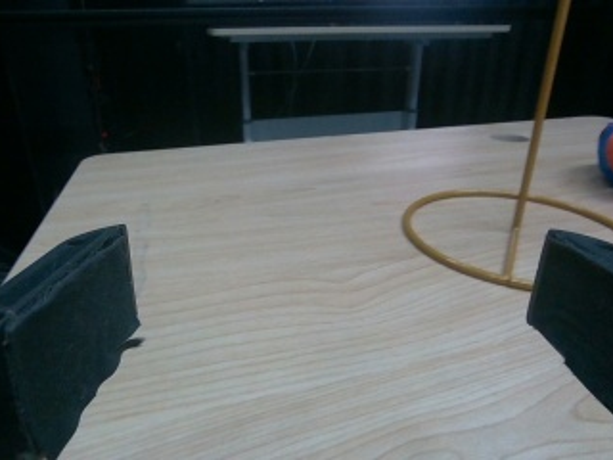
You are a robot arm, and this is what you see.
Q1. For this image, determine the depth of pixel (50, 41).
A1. 44.0 inches

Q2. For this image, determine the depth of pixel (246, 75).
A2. 64.8 inches

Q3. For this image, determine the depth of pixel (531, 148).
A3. 11.2 inches

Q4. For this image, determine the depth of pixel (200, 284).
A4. 9.8 inches

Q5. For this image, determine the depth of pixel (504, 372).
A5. 7.3 inches

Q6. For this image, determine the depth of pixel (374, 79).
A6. 75.1 inches

